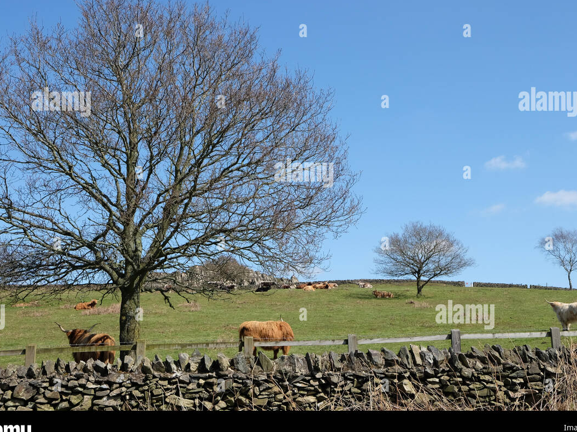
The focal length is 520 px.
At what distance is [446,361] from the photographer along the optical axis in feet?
32.7

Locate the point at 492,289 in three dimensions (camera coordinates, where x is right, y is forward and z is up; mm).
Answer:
(20636, 52572, -7501)

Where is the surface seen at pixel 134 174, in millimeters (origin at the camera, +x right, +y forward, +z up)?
(-5155, 17561, 1384)

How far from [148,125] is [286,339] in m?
9.18

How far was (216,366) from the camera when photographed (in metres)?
9.74

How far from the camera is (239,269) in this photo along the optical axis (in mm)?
17988

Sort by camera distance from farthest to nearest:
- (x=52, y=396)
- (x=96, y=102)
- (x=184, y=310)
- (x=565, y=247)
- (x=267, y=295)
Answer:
(x=565, y=247) → (x=267, y=295) → (x=184, y=310) → (x=96, y=102) → (x=52, y=396)

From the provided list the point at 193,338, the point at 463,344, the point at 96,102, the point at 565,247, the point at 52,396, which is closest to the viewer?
the point at 52,396

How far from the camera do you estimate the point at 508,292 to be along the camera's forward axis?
49.6 m

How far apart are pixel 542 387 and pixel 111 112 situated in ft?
47.0

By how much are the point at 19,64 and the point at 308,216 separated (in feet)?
35.7

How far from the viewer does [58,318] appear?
114 feet

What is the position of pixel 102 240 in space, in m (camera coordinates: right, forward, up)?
(-5.88, 16.72, -0.76)

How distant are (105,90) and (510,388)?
14.2 metres

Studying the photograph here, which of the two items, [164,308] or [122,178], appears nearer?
[122,178]

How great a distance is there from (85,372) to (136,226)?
21.5ft

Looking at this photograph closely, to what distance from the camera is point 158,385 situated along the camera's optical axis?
9.80m

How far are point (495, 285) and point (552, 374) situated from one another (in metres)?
53.9

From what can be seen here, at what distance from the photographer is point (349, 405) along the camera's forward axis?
7929mm

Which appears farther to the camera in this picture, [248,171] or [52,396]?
[248,171]

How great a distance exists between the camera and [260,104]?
16812 mm

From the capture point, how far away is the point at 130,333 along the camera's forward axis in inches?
661

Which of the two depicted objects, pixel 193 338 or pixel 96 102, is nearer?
pixel 96 102
